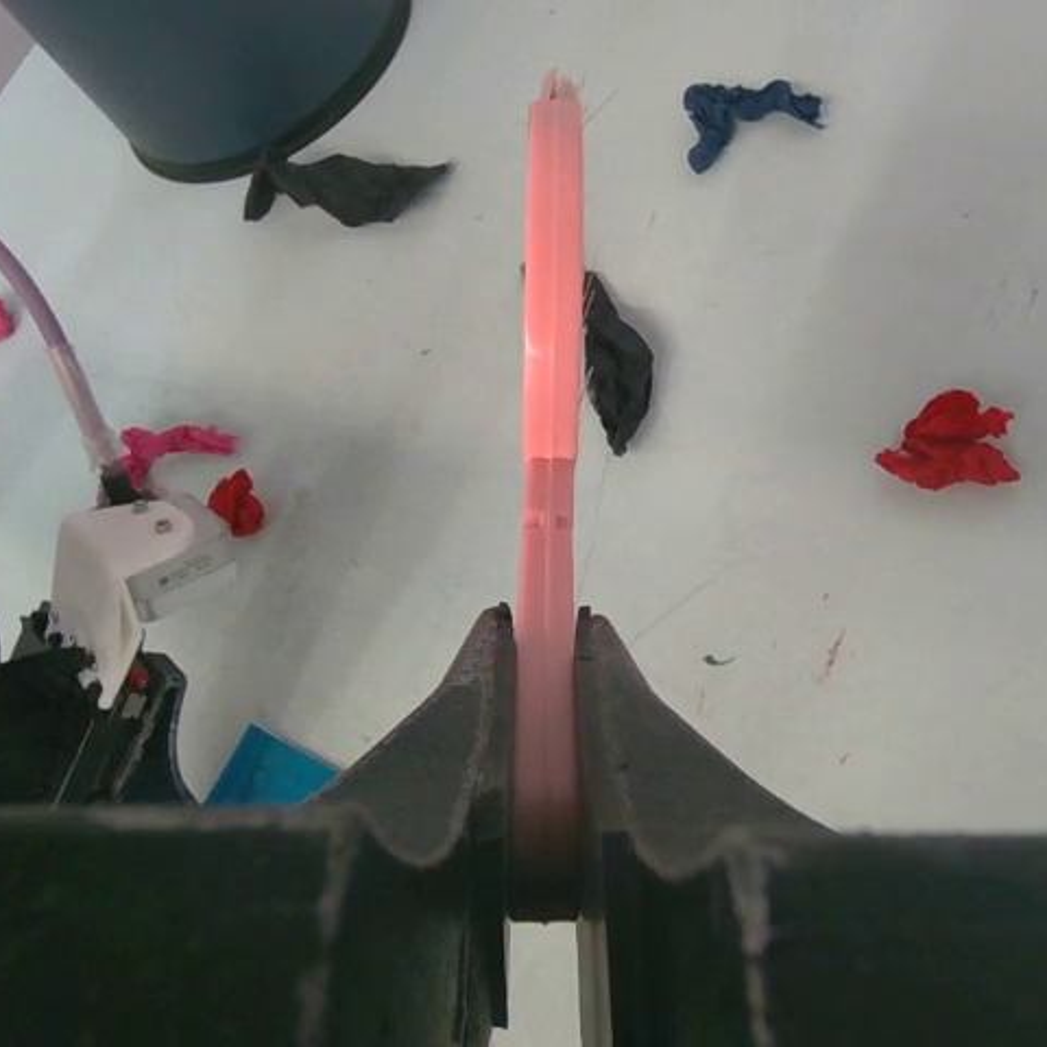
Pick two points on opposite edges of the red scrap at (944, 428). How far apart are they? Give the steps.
Physical size ≈ 3.9 cm
Edges: (941, 394), (949, 485)
Size in the image = √((949 - 941)² + (485 - 394)²) = 91 px
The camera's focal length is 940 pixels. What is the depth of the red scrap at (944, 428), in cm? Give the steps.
Distance from the camera = focal length · physical size / size in the image = 940 · 3.9 / 91 = 40.3 cm
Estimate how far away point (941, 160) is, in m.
0.45
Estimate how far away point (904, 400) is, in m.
0.41
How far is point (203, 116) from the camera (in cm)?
59.0
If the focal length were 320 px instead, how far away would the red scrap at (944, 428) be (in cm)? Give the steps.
Distance from the camera = focal length · physical size / size in the image = 320 · 3.9 / 91 = 13.7 cm
